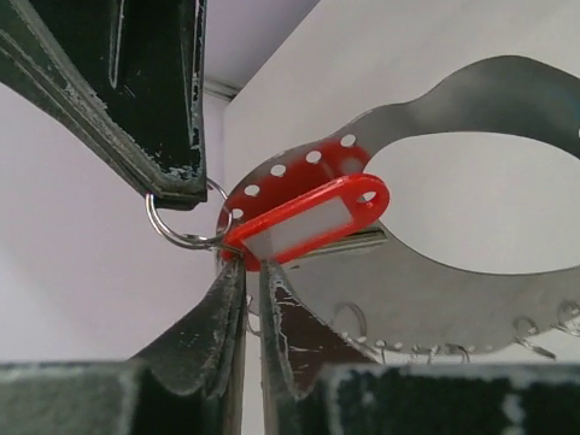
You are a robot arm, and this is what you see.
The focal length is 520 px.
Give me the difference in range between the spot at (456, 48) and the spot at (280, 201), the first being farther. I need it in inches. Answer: 17.6 in
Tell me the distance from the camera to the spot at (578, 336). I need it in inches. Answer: 16.8 in
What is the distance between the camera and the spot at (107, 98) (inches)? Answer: 5.3 in
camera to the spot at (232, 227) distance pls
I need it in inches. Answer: 5.9 in
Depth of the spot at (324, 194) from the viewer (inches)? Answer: 5.6 in
